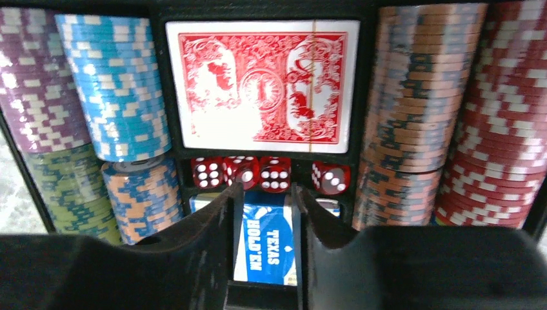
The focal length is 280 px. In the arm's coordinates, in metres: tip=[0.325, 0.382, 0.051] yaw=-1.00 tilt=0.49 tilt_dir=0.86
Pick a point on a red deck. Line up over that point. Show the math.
Red deck: at (261, 84)
Spot straight below the gripper: (271, 179)
Offset right in the picture: about -0.004 m
Offset up in the picture: about 0.053 m
Picture right, in the arm's axes = (cos(yaw), sin(yaw)) = (cos(-1.00), sin(-1.00)) = (0.540, -0.841)
Picture up, in the arm's axes = (-sin(yaw), cos(yaw)) = (0.841, 0.540)
Move = offset right * picture right + offset up * picture up = -0.004 * (0.540, -0.841) + 0.053 * (0.841, 0.540) = (0.042, 0.032) m
Goal = tip + move = (0.325, 0.382) + (0.042, 0.032) = (0.367, 0.414) m
Distance to move = sqrt(0.042^2 + 0.032^2) = 0.053 m
Lined up before the move (within 0.02 m)? 0.053 >= 0.02, so no
